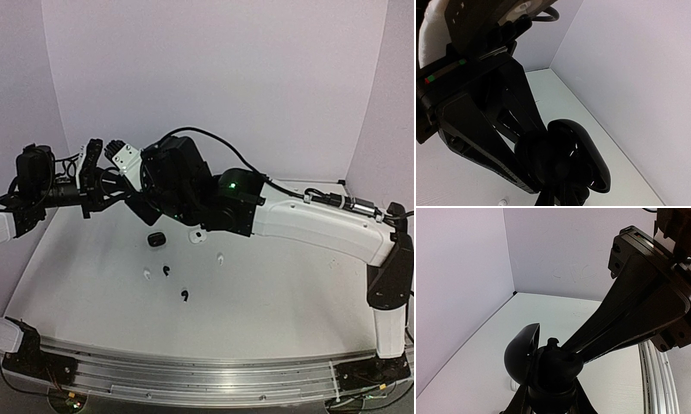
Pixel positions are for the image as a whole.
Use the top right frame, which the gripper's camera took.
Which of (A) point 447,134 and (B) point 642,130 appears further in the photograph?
(B) point 642,130

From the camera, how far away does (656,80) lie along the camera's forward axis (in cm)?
47.5

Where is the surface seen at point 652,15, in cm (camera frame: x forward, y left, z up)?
(42.1, -31.1, 27.9)

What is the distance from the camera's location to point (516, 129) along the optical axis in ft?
0.443

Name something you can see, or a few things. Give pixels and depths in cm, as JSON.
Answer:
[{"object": "open case", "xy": [550, 160], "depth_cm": 9.3}]

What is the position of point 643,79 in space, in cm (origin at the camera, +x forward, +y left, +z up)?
(50.8, -30.1, 8.0)

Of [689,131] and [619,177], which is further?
[619,177]

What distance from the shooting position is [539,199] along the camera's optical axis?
2.91 inches

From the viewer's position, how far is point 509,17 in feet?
0.182

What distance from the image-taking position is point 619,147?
25.37 inches

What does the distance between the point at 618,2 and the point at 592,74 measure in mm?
296

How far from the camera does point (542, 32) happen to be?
23.63 inches

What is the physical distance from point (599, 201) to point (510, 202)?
0.855ft

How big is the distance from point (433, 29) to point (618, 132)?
2.194 feet

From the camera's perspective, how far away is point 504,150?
0.091m

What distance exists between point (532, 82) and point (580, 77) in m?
0.199

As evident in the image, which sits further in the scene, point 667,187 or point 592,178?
point 667,187

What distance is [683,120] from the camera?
43.4 centimetres
